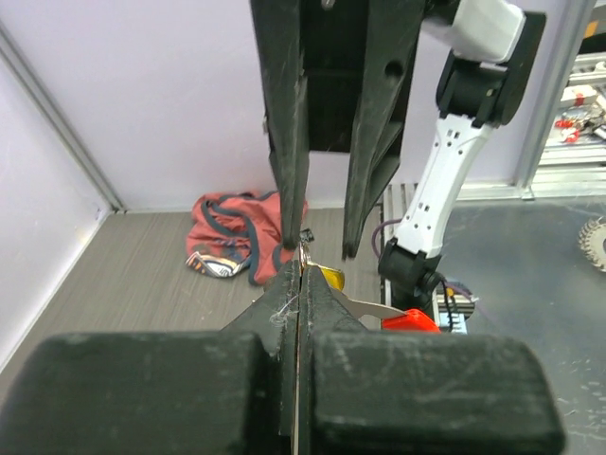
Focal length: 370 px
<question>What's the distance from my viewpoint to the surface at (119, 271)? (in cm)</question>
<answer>82.3 cm.</answer>
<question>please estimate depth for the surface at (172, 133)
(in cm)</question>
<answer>83.7 cm.</answer>
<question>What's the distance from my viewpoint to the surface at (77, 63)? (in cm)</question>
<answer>74.0 cm.</answer>
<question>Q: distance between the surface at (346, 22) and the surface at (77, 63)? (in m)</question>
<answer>0.785 m.</answer>
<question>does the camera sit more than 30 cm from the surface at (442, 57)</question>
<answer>Yes.</answer>
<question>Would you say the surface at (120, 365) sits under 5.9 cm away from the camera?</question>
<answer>Yes.</answer>
